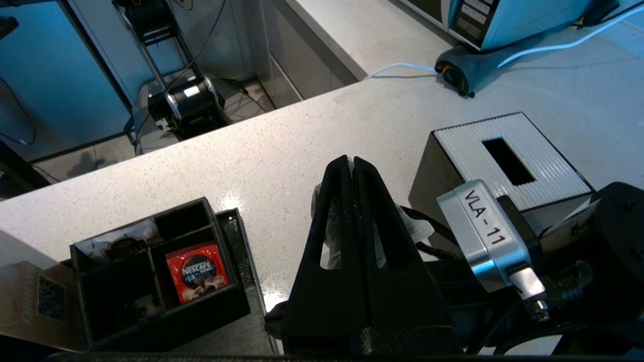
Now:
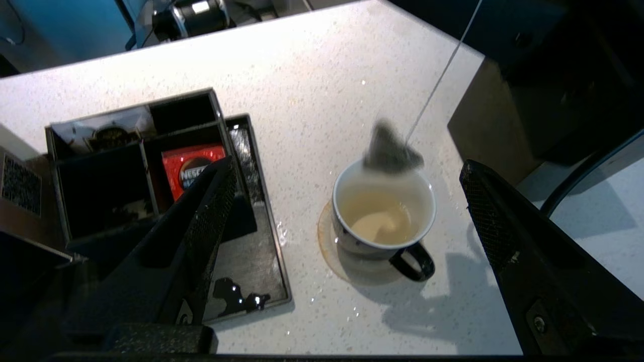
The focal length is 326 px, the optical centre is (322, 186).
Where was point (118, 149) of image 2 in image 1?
[130, 257]
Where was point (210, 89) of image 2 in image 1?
[203, 198]
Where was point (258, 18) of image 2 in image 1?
[244, 91]
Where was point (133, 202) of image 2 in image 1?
[141, 297]
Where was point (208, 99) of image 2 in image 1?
[202, 206]
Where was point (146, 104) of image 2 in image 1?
[151, 216]
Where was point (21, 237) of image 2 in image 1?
[51, 345]
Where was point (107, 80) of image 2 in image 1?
[115, 186]
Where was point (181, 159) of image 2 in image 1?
[182, 258]
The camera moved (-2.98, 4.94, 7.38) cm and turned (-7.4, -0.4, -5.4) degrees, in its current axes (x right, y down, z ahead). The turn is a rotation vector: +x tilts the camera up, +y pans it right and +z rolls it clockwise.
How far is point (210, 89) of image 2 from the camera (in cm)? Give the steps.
Match in image 1: (203, 198)
Lens distortion: small
Corrected for the turn = (203, 198) rotated by (7.4, 0.4, 5.4) degrees = (206, 145)
Parallax in y = 145 − 89 = 56 px
Pixels from centre = 145 − 186 = -41 px
Depth = (focal length × move down − pixels from centre × move ahead) ÷ parallax = (326 × 4.94 − (-41) × 7.38) ÷ 56 = (1610.44 − (-302.58)) ÷ 56 = 1913.02 ÷ 56 = 34.2 cm
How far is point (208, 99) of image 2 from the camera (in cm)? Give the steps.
Match in image 1: (202, 206)
Lens distortion: small
Corrected for the turn = (202, 206) rotated by (7.4, 0.4, 5.4) degrees = (205, 153)
Parallax in y = 153 − 99 = 54 px
Pixels from centre = 153 − 186 = -33 px
Depth = (focal length × move down − pixels from centre × move ahead) ÷ parallax = (326 × 4.94 − (-33) × 7.38) ÷ 54 = (1610.44 − (-243.54)) ÷ 54 = 1853.98 ÷ 54 = 34.3 cm
